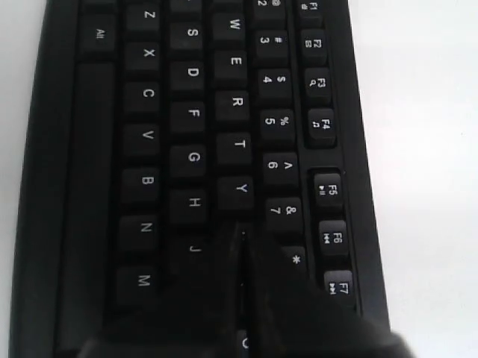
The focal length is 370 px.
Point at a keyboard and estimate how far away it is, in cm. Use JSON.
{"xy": [187, 115], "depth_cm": 15.6}
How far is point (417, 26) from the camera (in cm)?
19.7
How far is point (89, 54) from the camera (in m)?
0.162
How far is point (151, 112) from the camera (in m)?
0.155
